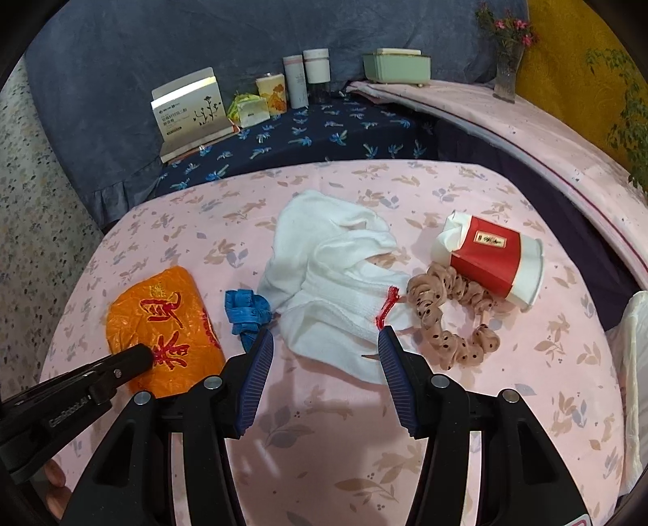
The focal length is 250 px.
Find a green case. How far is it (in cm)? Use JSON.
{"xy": [394, 67], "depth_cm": 53.8}
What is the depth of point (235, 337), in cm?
17.2
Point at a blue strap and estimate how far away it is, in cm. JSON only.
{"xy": [245, 310], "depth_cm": 15.9}
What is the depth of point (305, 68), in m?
0.62
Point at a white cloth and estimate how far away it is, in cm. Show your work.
Location: (333, 276)
Edge pixels: (266, 265), (384, 299)
Apparent span = sqrt((384 - 266)^2 + (299 - 265)^2) = 123 px
True span: about 8.0 cm
Depth = focal length * true span / apparent span = 250 * 8.0 / 123 = 16.3 cm
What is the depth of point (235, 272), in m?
0.21
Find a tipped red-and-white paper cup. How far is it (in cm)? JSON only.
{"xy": [490, 259], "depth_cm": 15.2}
